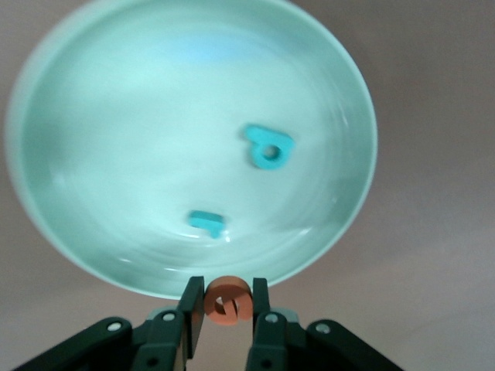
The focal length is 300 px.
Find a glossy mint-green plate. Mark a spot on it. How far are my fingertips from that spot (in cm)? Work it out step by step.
Where the fingertips would meet: at (229, 295), depth ≈ 16.4 cm
Glossy mint-green plate: at (134, 102), depth ≈ 16.1 cm
Forward = object depth − fingertip depth = 16.1 − 16.4 = -0.3 cm
Right of the fingertips ≈ -5.1 cm
Down from the fingertips ≈ -10.5 cm
Straight-line distance = √(forward² + right² + down²) = √((-0.3)² + (-5.1)² + (-10.5)²) = 11.7 cm
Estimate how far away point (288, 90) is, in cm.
17.0
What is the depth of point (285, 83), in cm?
16.7
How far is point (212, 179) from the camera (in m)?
0.195
